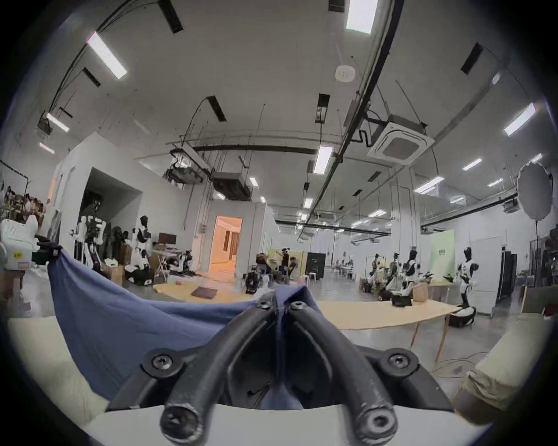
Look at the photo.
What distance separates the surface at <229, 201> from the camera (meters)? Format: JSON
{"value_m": 6.37}
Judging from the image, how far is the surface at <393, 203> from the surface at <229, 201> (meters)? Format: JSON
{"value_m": 6.59}
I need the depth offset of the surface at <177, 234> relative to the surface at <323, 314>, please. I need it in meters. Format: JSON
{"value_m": 4.03}
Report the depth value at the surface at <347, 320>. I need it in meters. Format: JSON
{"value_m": 1.16}
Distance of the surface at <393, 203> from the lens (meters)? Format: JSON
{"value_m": 5.54}
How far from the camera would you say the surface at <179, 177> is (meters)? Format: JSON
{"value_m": 5.06}
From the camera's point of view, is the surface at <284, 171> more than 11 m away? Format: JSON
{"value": false}
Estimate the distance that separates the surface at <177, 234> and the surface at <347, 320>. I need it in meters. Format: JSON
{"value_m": 6.00}
